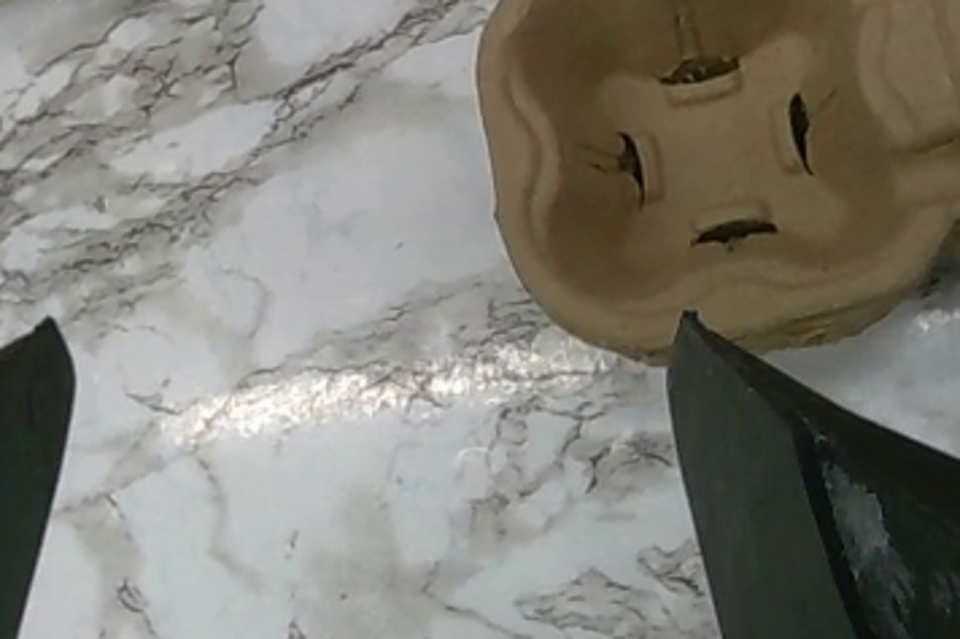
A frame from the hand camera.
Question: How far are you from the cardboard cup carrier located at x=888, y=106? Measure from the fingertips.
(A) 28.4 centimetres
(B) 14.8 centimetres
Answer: (B) 14.8 centimetres

